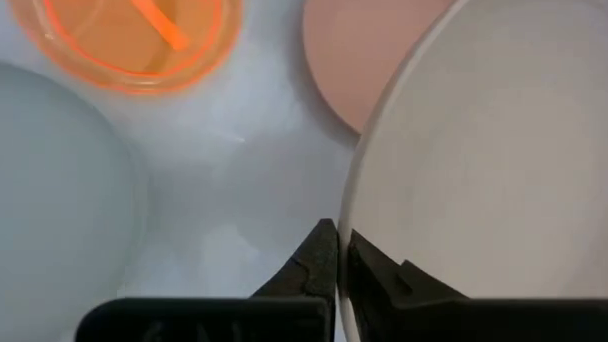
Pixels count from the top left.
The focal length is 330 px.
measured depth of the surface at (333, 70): 30 cm.
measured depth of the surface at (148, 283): 25 cm.
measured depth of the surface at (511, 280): 15 cm.
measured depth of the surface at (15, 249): 22 cm.
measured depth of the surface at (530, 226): 14 cm.
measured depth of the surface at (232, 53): 27 cm.
